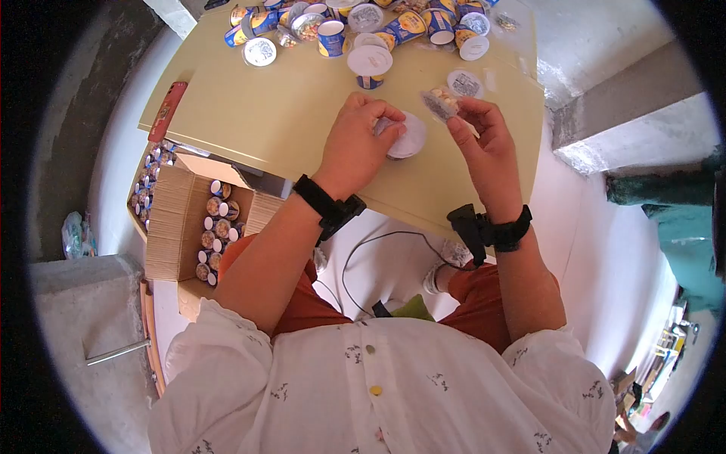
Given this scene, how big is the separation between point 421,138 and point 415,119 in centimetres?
3.0

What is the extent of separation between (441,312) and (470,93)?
69.9 cm

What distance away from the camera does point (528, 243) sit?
0.780 feet

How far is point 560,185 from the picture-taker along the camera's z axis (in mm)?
841

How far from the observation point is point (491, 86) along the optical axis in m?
0.36

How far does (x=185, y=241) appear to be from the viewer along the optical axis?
59.0 cm

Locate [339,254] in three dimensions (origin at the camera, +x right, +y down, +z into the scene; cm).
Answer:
(-13.4, 9.9, 78.2)

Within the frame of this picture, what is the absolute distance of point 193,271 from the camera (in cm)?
63.2

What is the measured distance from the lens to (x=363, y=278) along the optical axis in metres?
0.78

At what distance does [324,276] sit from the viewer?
76.3 centimetres

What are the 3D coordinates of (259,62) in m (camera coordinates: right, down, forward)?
(-0.243, -0.332, 0.338)

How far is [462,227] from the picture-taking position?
293mm

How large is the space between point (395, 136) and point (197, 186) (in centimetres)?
74.3

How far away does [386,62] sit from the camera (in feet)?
0.98

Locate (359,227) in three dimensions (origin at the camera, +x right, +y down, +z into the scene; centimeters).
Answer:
(-6.3, 0.7, 78.2)
